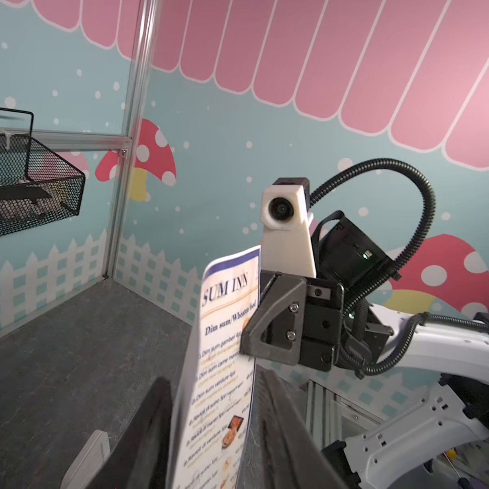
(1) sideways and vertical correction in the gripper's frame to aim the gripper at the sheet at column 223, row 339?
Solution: It's 0.007 m to the right and 0.033 m down in the gripper's frame.
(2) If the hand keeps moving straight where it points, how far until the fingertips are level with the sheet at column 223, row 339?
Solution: About 0.054 m along the axis.
